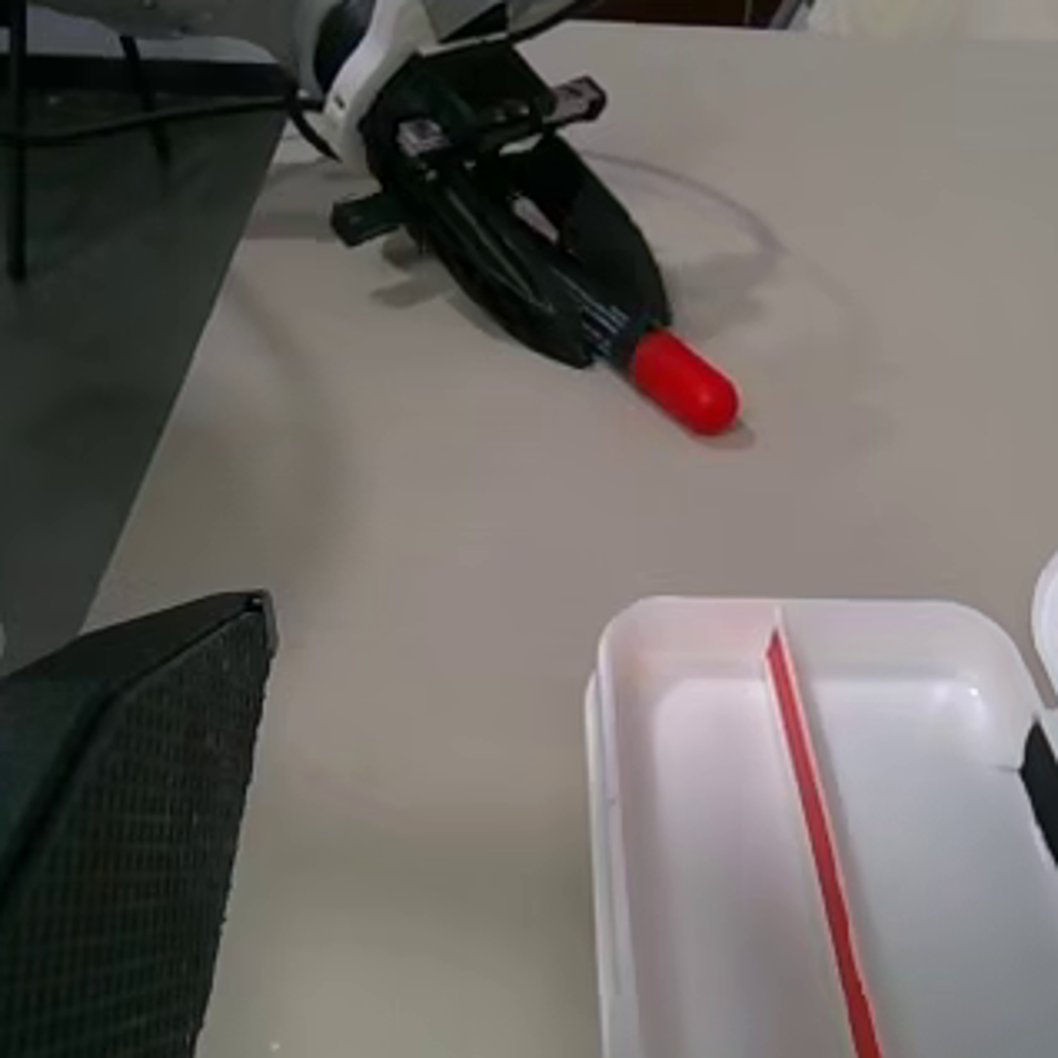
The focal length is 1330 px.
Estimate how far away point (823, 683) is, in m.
0.294
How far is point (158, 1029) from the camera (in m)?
0.076
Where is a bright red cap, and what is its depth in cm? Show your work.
Position in the image: (670, 374)
Edges: (635, 346), (734, 425)
Span in pixels = sqrt((734 - 635)^2 + (425 - 346)^2) = 127 px
Real span: about 3.7 cm
Depth = focal length * real span / span in pixels = 1330 * 3.7 / 127 = 38.7 cm
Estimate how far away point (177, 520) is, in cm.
33.0
